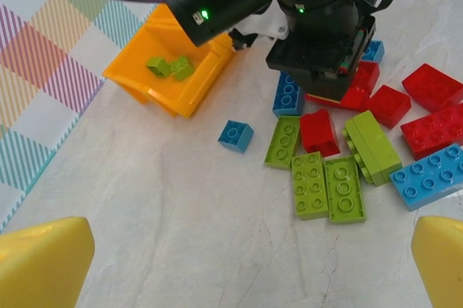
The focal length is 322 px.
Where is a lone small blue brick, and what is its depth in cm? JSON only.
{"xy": [236, 134], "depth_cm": 39.5}
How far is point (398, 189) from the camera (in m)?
0.277
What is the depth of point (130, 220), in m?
0.426
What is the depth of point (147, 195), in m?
0.438
